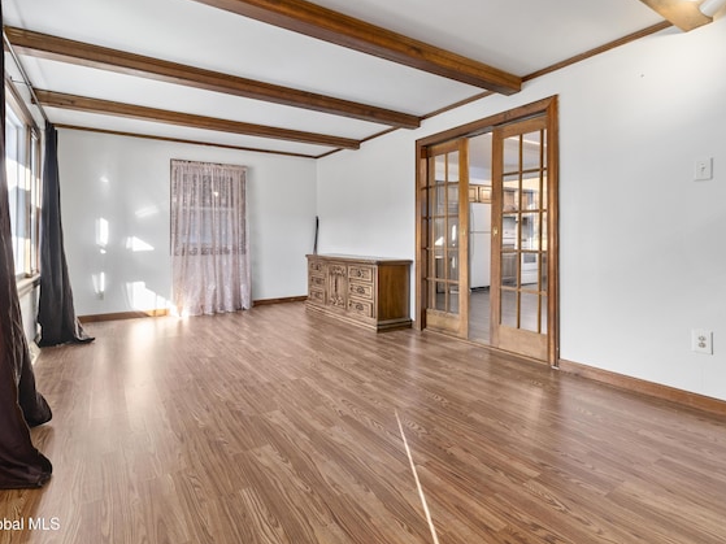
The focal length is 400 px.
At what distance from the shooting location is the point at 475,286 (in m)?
8.30

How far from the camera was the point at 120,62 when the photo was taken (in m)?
2.93

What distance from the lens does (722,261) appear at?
2.57 m

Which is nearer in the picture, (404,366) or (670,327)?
(670,327)

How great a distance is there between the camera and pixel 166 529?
4.76 ft

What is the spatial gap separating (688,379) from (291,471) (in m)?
2.59

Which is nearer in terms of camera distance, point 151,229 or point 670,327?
point 670,327

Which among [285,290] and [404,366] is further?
[285,290]

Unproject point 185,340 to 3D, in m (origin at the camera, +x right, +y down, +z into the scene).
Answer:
(-1.91, 0.74, 4.21)

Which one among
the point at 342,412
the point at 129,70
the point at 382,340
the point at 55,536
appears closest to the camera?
the point at 55,536

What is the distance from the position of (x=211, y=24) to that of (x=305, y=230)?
4449 millimetres

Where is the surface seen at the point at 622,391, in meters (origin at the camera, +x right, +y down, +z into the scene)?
(1.84, 0.85, 2.96)

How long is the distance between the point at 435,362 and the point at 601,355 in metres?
1.26

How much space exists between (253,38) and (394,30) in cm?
99

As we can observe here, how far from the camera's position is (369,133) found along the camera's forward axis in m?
5.45

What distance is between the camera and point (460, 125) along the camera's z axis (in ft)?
13.9

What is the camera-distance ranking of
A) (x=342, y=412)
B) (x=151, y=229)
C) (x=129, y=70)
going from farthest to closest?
(x=151, y=229)
(x=129, y=70)
(x=342, y=412)

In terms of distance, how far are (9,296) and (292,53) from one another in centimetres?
247

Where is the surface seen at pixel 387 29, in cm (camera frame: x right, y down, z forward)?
(16, -166, 276)

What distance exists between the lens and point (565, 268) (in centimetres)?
338

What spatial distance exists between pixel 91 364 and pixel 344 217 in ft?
12.8

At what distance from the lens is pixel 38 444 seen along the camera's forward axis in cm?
201

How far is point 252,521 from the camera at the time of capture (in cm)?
152
